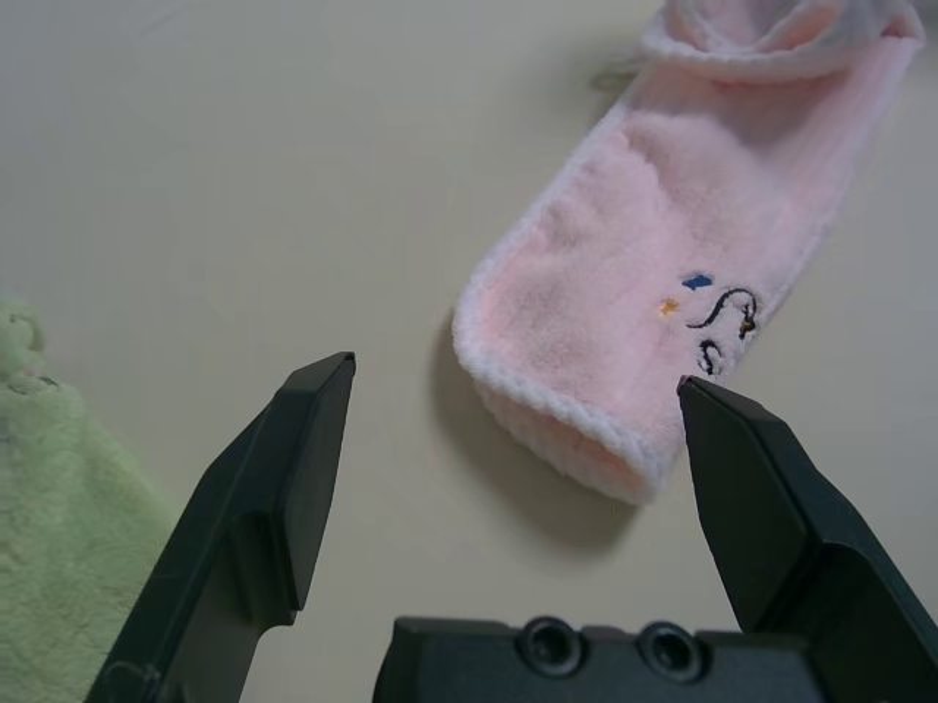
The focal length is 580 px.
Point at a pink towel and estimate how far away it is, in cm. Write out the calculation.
Position in the image: (642, 271)
Endpoints: (585, 140), (795, 277)
Size in pixels = sqrt((795 - 585)^2 + (277 - 140)^2) = 251 px
Actual size ≈ 10.7 cm
Distance = focal length * actual size / size in pixels = 580 * 10.7 / 251 = 24.7 cm
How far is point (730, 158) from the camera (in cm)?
25.7
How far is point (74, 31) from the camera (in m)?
0.310
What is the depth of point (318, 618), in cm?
19.7
